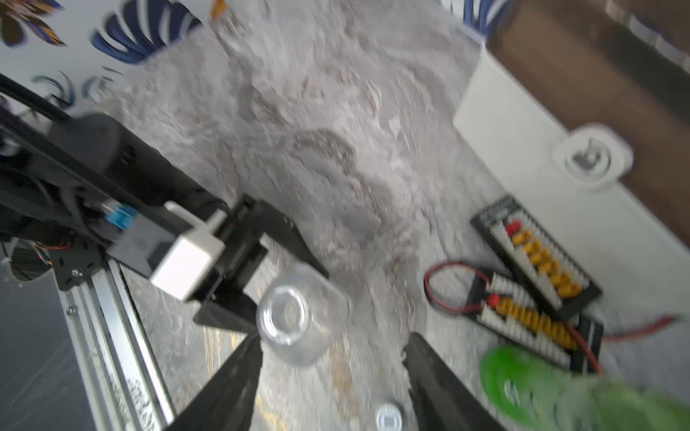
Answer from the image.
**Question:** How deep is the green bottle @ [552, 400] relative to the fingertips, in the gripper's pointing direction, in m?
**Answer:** 0.043m.

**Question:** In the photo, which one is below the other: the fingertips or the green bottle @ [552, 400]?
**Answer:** The green bottle @ [552, 400].

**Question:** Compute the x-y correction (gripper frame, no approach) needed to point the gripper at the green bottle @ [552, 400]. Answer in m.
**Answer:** 0.165m to the right and 0.114m down.

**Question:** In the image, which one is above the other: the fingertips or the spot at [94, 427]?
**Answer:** The fingertips.

